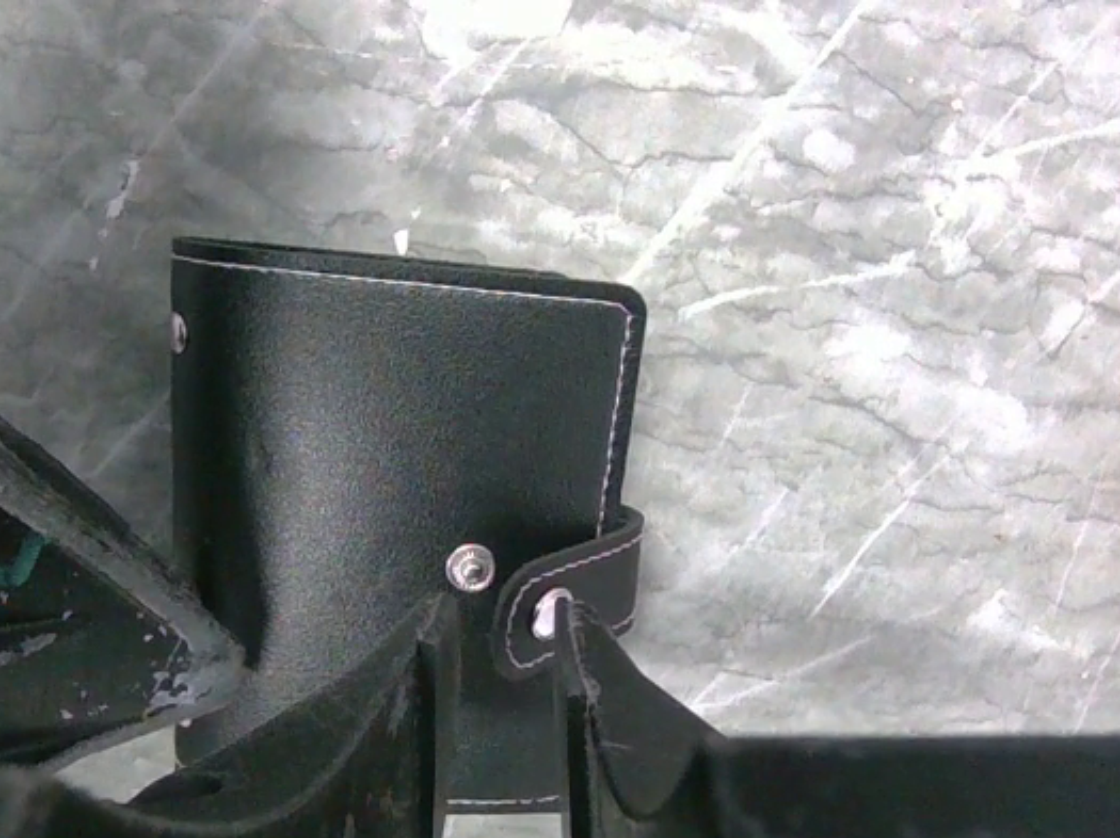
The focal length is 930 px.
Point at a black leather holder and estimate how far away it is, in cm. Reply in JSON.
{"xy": [402, 389], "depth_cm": 15.6}
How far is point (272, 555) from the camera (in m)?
0.164
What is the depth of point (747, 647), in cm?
20.0
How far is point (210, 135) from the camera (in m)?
0.160
